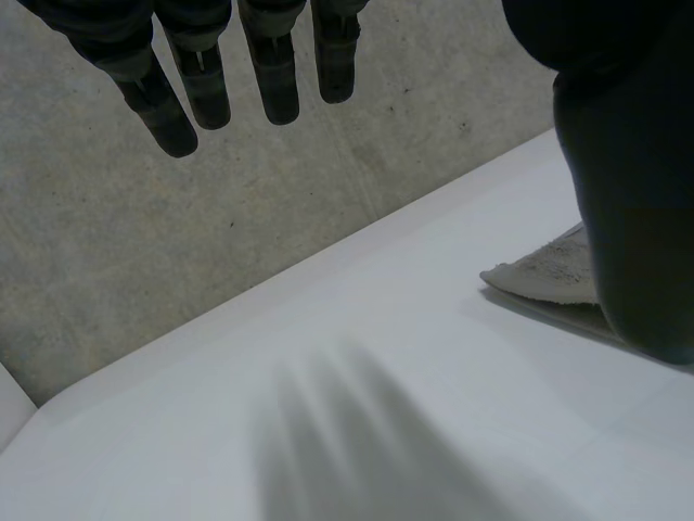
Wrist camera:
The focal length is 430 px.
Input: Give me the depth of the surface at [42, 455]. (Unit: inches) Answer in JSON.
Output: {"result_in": 16.6}
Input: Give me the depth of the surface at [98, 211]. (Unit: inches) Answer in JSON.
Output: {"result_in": 22.7}
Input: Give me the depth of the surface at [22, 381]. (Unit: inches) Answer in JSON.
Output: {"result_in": 22.9}
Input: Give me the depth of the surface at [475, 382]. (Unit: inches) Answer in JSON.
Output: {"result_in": 11.8}
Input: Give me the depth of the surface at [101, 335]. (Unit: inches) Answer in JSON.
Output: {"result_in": 23.7}
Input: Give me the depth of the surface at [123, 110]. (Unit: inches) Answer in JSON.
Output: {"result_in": 22.2}
